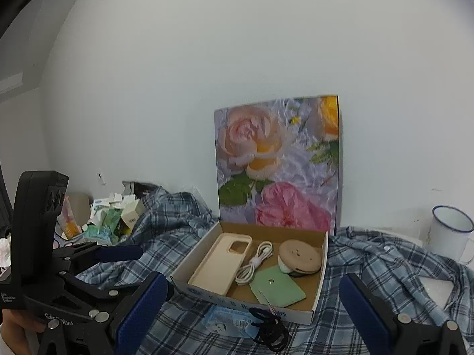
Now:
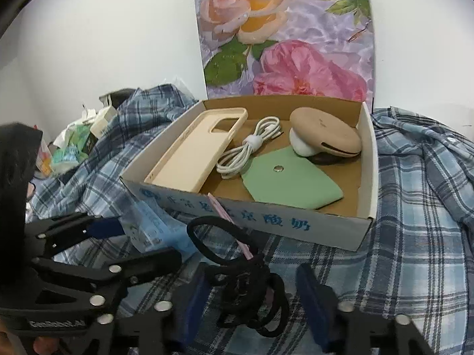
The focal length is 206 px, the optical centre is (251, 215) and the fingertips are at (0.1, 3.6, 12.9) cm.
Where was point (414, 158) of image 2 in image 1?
[356, 266]
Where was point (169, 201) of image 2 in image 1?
[209, 297]
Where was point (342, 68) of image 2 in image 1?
[316, 205]
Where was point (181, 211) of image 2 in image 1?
[215, 303]
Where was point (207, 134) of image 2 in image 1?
[226, 253]
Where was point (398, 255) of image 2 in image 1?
[333, 326]
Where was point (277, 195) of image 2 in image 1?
[270, 299]
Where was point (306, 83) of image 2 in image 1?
[291, 215]
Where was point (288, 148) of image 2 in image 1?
[276, 266]
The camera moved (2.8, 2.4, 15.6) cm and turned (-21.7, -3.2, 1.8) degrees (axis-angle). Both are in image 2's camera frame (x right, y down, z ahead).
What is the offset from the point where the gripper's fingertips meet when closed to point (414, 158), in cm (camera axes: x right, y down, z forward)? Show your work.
Match in image 1: (356, 266)
Lens distortion: too large to triangulate
Estimated depth ≈ 16.3 cm
Right of the camera ≈ 17.5 cm
Down from the camera ≈ -6.1 cm
From the fingertips = (right, down, depth) - fingertips = (17.5, -6.1, 16.3) - (0.1, 3.6, 12.9) = (17.4, -9.7, 3.4) cm
Between the fingers? no
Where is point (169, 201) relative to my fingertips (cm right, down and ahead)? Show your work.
Match in image 1: (209, 297)
Lens distortion: small
Corrected for the turn = (209, 297) rotated by (21.7, 3.2, -1.8) degrees = (225, 216)
Parallax in x = 225 - 169 = 56 px
Pixels from centre = 225 - 251 = -26 px
Depth = (focal length * move right - pixels from centre * move ahead) / parallax = (206 * 2.8 - (-26) * 15.6) / 56 = (576.8 - (-405.6)) / 56 = 982.4 / 56 = 17.5 cm
Right of the camera ≈ -7.4 cm
Down from the camera ≈ -1.2 cm
From the fingertips = (right, down, depth) - fingertips = (-7.4, -1.2, 17.5) - (0.1, 3.6, 12.9) = (-7.5, -4.8, 4.6) cm
Between the fingers? no
